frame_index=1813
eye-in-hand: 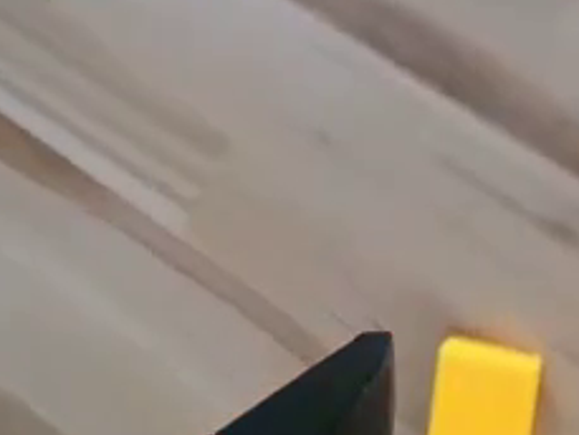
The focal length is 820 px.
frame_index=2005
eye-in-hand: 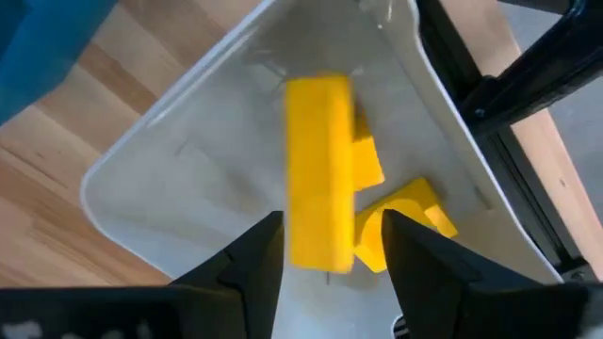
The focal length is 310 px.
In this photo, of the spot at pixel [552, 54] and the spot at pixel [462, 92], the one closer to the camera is the spot at pixel [552, 54].
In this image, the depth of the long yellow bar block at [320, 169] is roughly 14.0 cm.
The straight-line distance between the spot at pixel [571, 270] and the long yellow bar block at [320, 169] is 21.0 cm.
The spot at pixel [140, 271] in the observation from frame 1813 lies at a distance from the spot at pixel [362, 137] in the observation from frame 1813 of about 9.8 cm.
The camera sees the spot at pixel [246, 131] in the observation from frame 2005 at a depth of 18.7 cm.
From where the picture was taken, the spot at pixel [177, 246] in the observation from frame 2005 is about 14.7 cm away.
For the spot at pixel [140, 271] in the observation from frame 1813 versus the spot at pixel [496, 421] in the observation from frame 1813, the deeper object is the spot at pixel [140, 271] in the observation from frame 1813.
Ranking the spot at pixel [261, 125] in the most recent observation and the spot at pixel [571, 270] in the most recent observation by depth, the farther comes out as the spot at pixel [571, 270] in the most recent observation.
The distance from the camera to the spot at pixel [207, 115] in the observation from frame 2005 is 18.2 cm.
